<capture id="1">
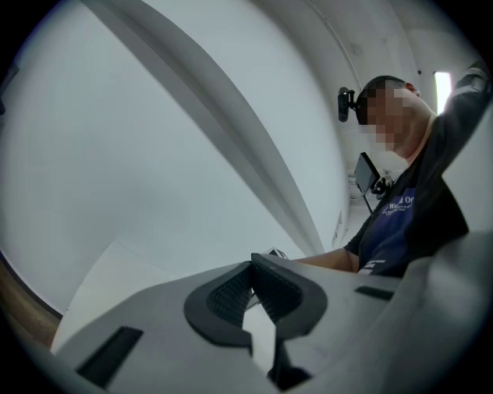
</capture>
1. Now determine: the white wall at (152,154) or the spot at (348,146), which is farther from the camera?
spot at (348,146)
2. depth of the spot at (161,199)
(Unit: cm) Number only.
38.5
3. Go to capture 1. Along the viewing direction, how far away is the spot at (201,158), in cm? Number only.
46.4
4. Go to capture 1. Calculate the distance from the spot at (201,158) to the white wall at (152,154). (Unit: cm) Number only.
18.9
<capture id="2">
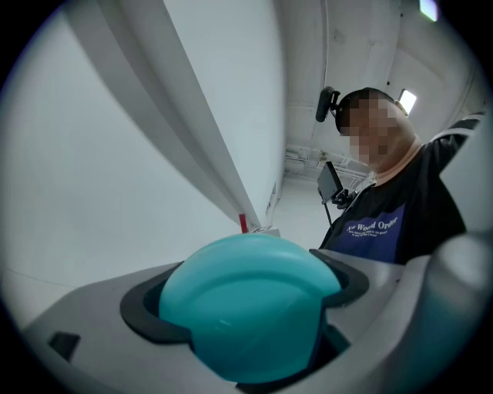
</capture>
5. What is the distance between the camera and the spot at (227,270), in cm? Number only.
6.3
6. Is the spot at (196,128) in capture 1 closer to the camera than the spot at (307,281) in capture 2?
no
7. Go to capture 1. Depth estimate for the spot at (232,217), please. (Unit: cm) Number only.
57.3
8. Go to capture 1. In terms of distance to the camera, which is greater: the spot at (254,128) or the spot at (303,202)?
spot at (303,202)
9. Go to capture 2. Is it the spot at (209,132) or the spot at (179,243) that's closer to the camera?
spot at (209,132)
